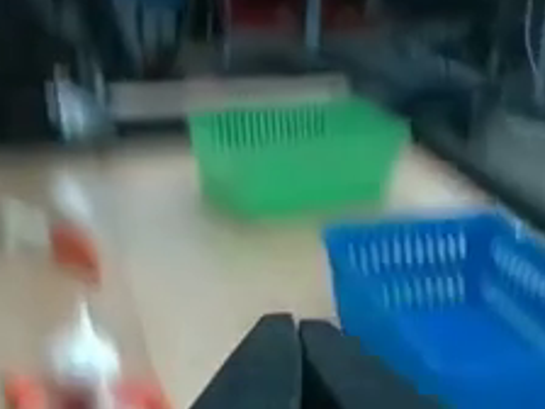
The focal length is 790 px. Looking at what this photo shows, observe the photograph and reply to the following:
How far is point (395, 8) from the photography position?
12.293 feet

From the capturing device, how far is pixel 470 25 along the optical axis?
3.81 metres

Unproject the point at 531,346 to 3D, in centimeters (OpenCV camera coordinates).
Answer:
(14.0, 7.7, 43.6)

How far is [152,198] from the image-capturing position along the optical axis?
0.64 meters

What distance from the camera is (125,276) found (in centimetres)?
51.6

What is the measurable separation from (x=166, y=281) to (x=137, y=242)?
0.213 feet

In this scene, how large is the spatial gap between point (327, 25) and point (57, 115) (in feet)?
10.26

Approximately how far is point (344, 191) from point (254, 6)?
131.88 inches

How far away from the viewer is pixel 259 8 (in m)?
3.83

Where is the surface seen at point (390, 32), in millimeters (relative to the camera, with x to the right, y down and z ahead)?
(552, -810, 3786)

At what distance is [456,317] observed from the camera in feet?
1.54

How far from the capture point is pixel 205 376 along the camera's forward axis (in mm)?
415

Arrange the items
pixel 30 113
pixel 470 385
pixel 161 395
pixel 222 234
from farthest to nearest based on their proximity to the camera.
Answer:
pixel 30 113, pixel 222 234, pixel 161 395, pixel 470 385

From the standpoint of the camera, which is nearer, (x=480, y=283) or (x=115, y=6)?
(x=480, y=283)

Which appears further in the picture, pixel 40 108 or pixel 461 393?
pixel 40 108

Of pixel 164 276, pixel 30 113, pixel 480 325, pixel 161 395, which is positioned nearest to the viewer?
pixel 161 395

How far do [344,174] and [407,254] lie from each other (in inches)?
6.03

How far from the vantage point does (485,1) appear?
12.403 ft

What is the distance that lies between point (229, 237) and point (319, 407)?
49.4 centimetres

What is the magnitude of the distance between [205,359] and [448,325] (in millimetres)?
142

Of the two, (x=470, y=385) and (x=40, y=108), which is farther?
(x=40, y=108)

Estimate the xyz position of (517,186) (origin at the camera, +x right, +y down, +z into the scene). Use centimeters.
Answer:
(19.3, -1.4, 64.2)

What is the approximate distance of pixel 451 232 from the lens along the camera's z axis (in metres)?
0.47
